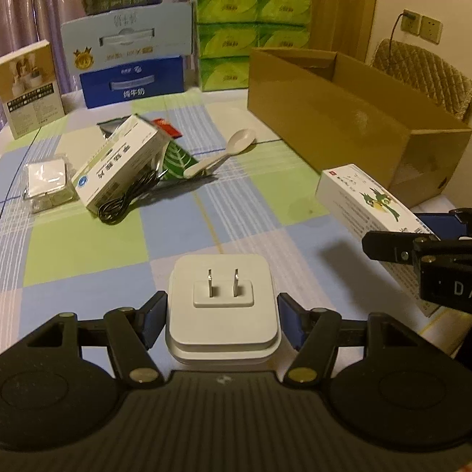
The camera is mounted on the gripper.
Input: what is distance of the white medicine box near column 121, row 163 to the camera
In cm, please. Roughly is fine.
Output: 29
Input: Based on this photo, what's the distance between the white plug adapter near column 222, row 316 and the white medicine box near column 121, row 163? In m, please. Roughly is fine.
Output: 0.23
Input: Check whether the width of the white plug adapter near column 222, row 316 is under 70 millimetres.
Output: yes
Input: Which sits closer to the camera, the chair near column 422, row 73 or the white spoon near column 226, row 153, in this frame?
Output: white spoon
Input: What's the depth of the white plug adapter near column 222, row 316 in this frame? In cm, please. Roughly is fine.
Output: 13
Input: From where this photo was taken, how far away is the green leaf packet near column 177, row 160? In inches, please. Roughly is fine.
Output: 13
